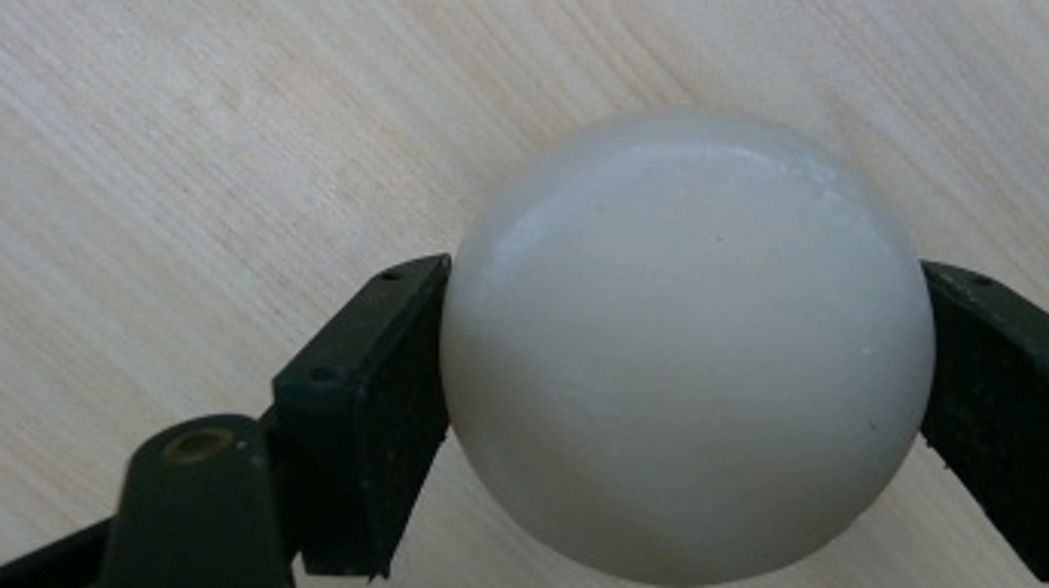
Q1. Edge to edge, how wide is the round cream-white soap bar?
A1. ~63 mm

Q2. Find the distance between the round cream-white soap bar and the camera.
A2. ~79 mm

